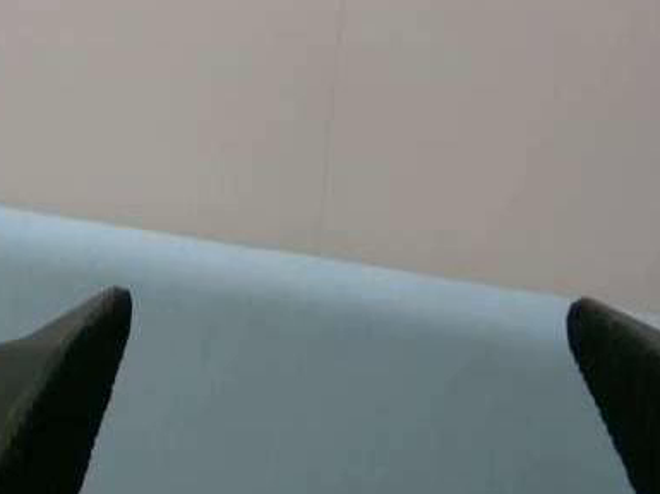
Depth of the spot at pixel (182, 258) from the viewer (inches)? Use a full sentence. In camera coordinates, the spot at pixel (182, 258) has a depth of 15 inches.
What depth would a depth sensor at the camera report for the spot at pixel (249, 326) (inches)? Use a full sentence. The spot at pixel (249, 326) appears at a camera distance of 15 inches.
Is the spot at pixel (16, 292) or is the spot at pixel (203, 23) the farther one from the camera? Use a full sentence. Of the spot at pixel (16, 292) and the spot at pixel (203, 23), the more distant from the viewpoint is the spot at pixel (203, 23).
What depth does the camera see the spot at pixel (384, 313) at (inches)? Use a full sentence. Looking through the camera, the spot at pixel (384, 313) is about 15 inches away.
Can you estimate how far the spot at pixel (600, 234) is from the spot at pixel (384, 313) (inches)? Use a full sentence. The spot at pixel (384, 313) and the spot at pixel (600, 234) are 23 inches apart.
